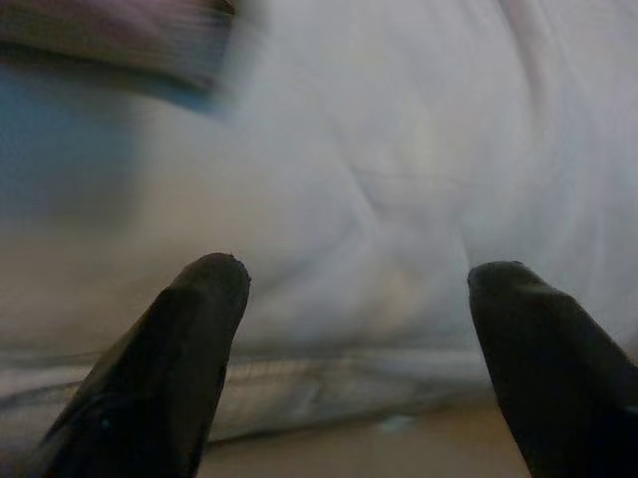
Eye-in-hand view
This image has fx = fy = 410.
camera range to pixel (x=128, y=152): 0.102 meters.
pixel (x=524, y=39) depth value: 0.183 meters.
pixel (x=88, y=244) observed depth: 0.104 meters.
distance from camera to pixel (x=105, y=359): 0.066 meters.
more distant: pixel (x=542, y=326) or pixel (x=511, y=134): Pixel (x=511, y=134).
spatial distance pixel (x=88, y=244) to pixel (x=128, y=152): 0.026 meters.
